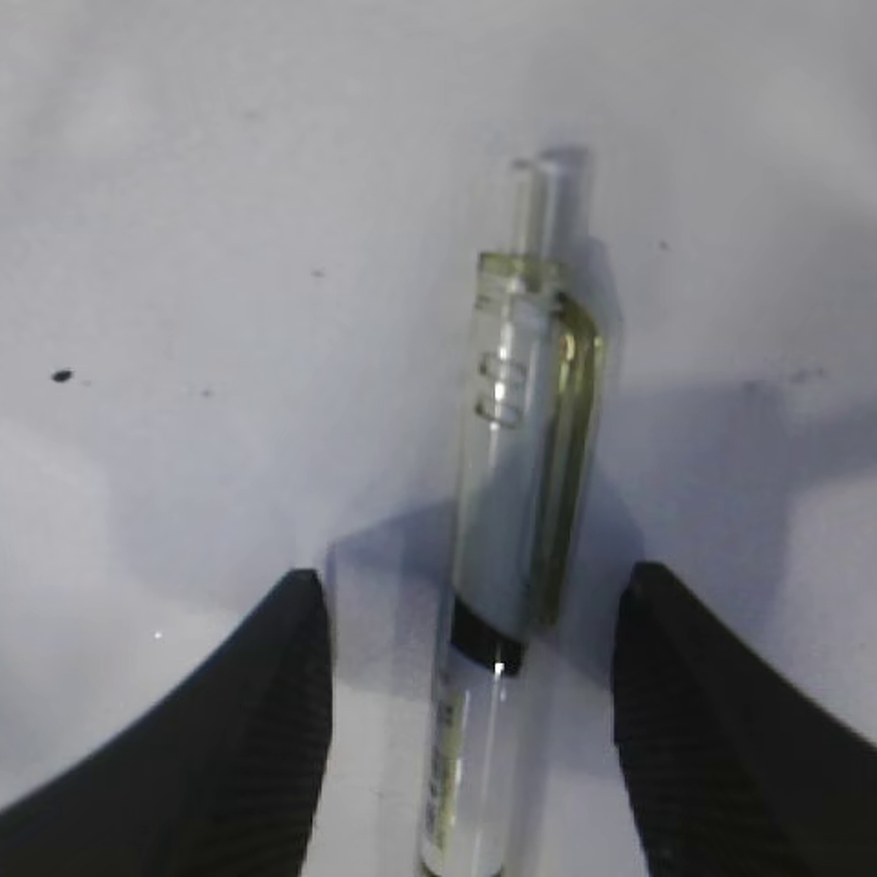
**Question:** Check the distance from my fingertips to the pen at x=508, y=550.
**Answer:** Distance is 1.4 centimeters.

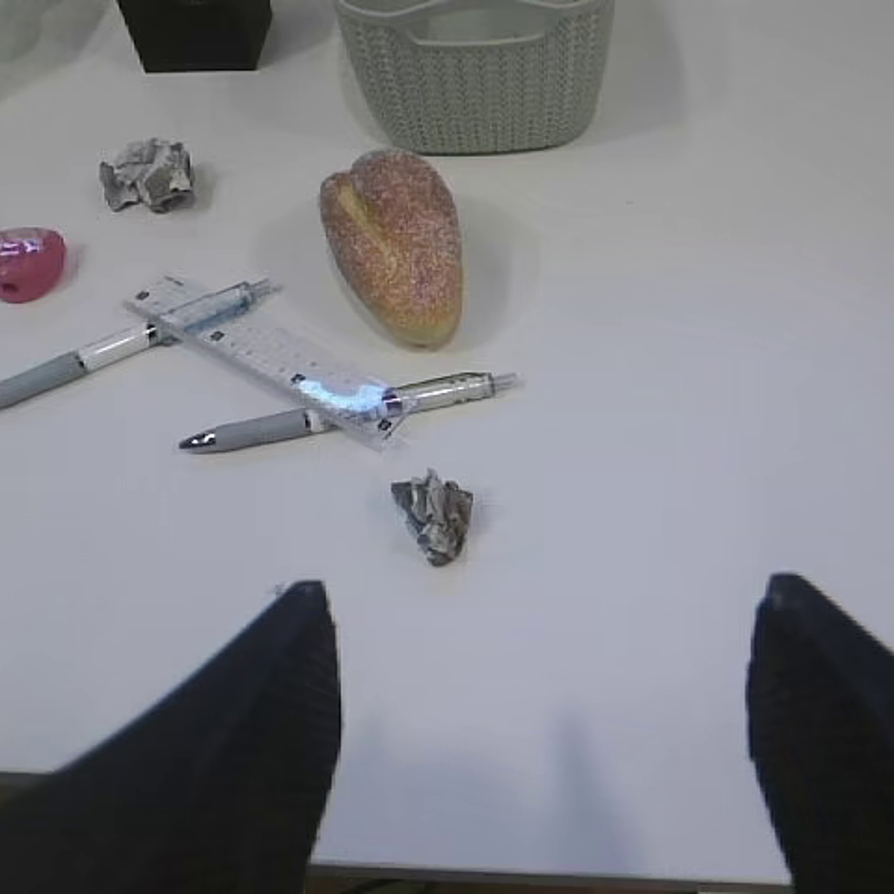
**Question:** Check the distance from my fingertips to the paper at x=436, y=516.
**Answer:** Distance is 24.3 centimeters.

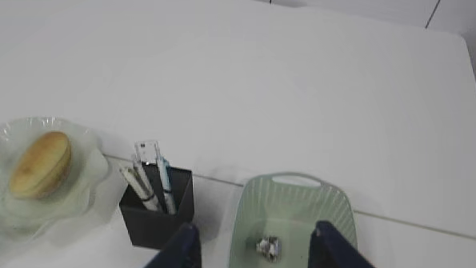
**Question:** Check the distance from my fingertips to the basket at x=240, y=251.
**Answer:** Distance is 43.8 centimeters.

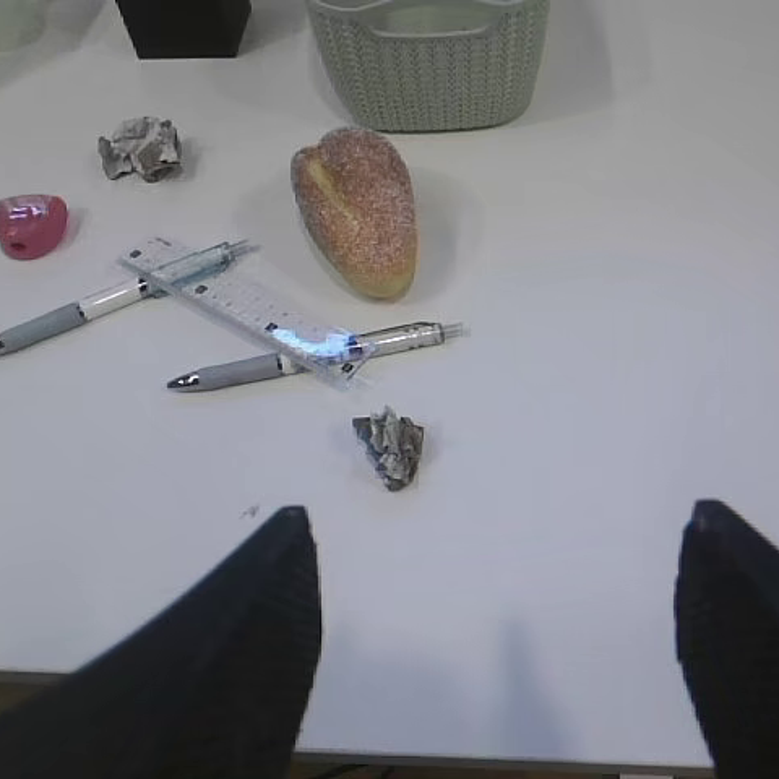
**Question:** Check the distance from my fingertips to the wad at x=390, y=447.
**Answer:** Distance is 24.4 centimeters.

